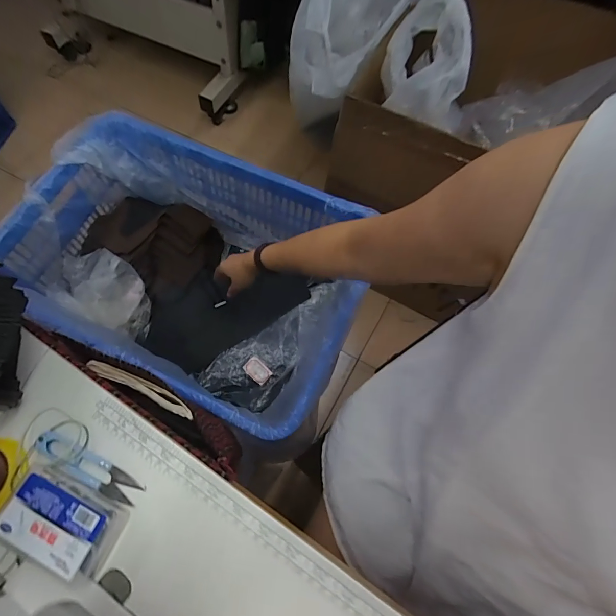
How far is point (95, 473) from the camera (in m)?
0.302
